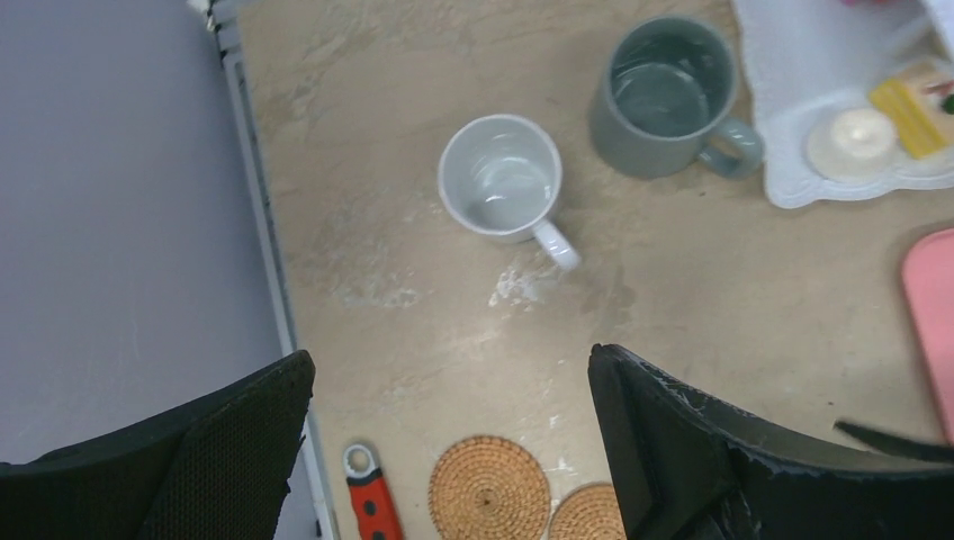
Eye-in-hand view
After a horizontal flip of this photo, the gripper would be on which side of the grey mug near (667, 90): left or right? Right
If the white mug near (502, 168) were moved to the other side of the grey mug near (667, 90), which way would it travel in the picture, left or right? Right
